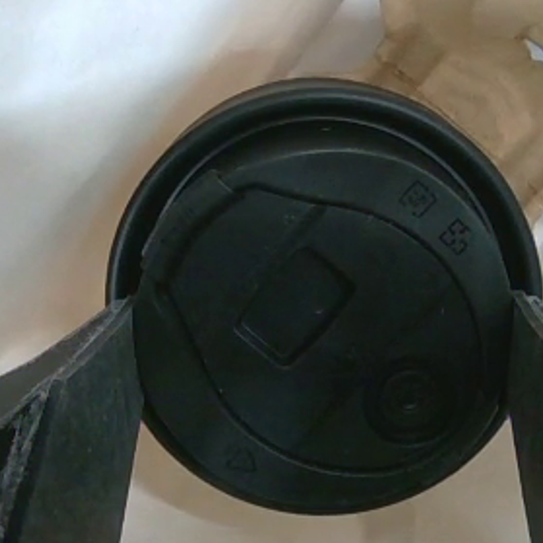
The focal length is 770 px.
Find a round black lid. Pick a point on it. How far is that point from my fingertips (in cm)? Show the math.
Where the fingertips would meet: at (329, 316), depth ≈ 14.9 cm
Round black lid: at (325, 298), depth ≈ 14.2 cm
Ahead = object depth - fingertip depth = 14.2 - 14.9 = -0.7 cm
Right of the fingertips ≈ -0.1 cm
Down from the fingertips ≈ -0.4 cm
Distance = sqrt(ahead^2 + right^2 + down^2) = sqrt((-0.7)^2 + (-0.1)^2 + (-0.4)^2) = 0.8 cm
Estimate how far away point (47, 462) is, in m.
0.094
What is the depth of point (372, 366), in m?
0.144
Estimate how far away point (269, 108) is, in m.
0.144
